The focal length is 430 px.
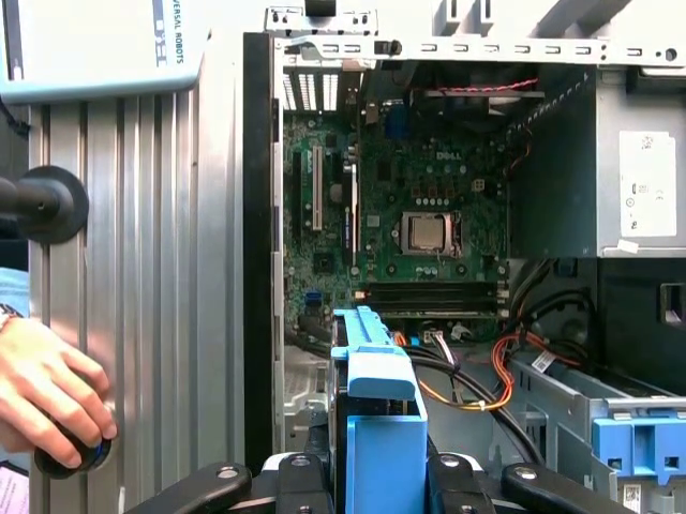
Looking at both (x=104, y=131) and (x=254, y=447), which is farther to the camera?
(x=104, y=131)

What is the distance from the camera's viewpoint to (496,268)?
0.452 m

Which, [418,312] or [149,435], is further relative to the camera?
[149,435]

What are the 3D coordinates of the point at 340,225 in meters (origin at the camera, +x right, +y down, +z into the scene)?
(-0.003, -0.039, 0.445)

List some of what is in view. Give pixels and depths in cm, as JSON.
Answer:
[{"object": "motherboard", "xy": [429, 214], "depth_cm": 44.3}, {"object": "blue bracket", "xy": [375, 419], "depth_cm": 10.8}]

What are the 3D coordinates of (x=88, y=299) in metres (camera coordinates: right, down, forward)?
(-0.275, 0.040, 0.454)

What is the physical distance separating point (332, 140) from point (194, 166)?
0.508ft

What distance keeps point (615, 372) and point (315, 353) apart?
0.309 meters

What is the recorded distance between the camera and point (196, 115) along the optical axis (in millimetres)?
460

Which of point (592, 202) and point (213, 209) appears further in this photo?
point (213, 209)

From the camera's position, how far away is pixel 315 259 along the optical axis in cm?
44.3

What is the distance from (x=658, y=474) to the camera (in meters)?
0.302

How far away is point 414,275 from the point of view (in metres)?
0.448

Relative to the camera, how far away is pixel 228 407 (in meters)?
0.460

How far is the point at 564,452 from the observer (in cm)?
34.2

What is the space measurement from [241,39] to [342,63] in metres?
0.071

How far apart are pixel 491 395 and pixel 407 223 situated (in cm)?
18.5

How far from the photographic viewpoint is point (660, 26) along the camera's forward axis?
0.477 metres
